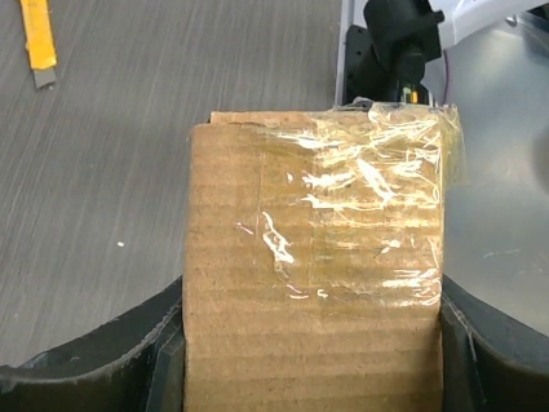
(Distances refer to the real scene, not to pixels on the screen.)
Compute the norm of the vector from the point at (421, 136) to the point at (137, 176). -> 42.8 cm
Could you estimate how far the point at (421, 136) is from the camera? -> 9.7 cm
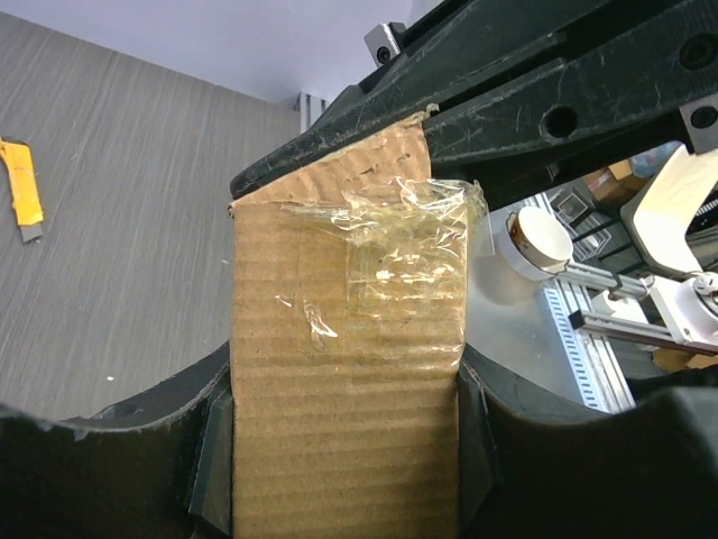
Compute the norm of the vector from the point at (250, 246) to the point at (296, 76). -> 77.8 cm
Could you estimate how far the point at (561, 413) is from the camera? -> 6.9 cm
